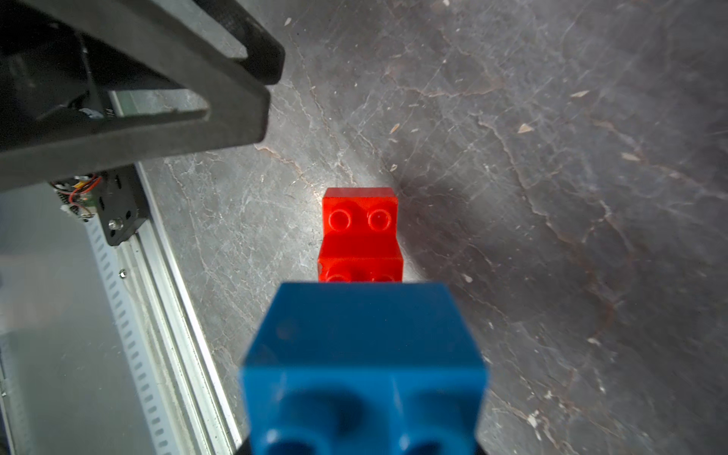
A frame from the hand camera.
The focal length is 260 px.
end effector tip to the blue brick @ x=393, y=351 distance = 4.8 centimetres
